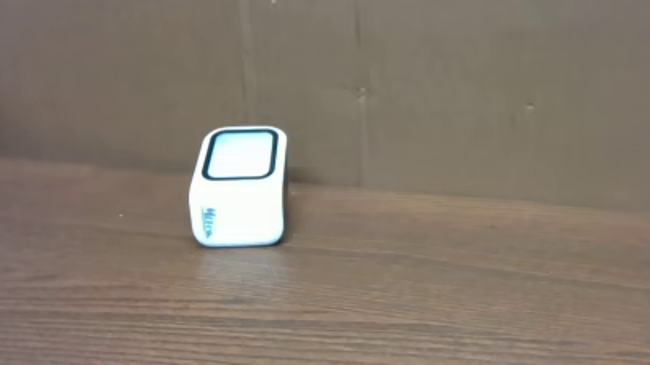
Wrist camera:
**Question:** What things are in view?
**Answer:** A white device with a dark-framed window, a wood-grain surface and a brownish wall.

**Question:** Could you work out the distance between the scanner at pixel <242, 186> and the brown cardboard wall at pixel <556, 53>? (Unit: centimeters) Just the number.
**Answer:** 35.1

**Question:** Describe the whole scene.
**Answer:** A small white device with rounded corners and a dark-framed window stands on a brown wood-grain surface. Behind it is a plain brownish wall. Nothing else is set out around it.

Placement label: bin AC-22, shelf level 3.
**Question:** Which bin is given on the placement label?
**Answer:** Bin AC-22

**Question:** Which object has the greater depth, the surface at <13, 322> or the brown cardboard wall at pixel <556, 53>?
**Answer:** brown cardboard wall at pixel <556, 53>

**Question:** Which of the two, the surface at <229, 2> or the scanner at pixel <242, 186>, is further from the camera?
**Answer:** surface at <229, 2>

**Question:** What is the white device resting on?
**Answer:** A brown wood-grain surface

